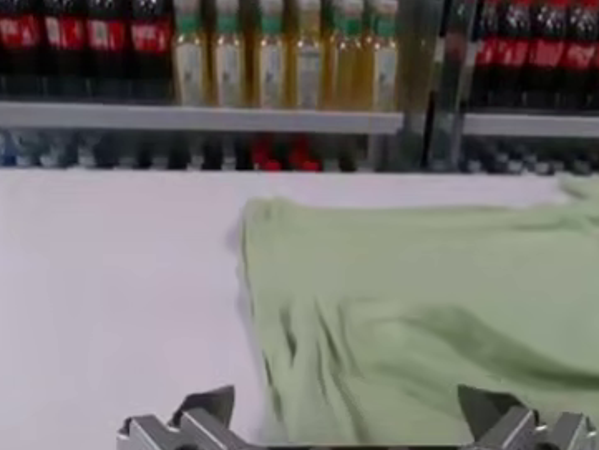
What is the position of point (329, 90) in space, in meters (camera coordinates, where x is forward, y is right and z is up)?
(1.066, 0.058, 0.255)

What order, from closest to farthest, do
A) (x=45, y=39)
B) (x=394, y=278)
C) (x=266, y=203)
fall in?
(x=394, y=278) < (x=266, y=203) < (x=45, y=39)

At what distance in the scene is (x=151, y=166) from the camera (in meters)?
1.177

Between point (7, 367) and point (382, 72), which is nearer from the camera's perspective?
point (7, 367)

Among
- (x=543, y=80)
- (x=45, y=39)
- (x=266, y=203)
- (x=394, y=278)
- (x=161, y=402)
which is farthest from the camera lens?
(x=543, y=80)

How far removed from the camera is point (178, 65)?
1.010 metres

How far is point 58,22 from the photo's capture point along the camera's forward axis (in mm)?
958

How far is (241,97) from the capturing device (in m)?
1.040

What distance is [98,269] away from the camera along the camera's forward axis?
36.7cm

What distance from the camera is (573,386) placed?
0.288 metres

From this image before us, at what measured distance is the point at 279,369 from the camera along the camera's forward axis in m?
0.285

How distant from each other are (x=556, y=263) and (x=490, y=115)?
753 millimetres

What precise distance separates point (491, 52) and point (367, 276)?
0.844m

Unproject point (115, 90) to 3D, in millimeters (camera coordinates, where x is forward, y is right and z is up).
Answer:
(1021, -333, 242)

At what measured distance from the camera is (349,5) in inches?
40.14

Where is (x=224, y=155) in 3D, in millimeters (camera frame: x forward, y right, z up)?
(1225, -163, 151)

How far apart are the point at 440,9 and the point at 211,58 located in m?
0.410

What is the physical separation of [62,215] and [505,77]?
0.933 m

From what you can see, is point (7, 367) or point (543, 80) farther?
point (543, 80)

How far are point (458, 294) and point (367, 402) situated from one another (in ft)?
0.421

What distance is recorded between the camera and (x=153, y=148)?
123.5 cm

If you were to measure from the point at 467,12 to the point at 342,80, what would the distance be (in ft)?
0.820

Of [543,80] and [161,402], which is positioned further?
[543,80]
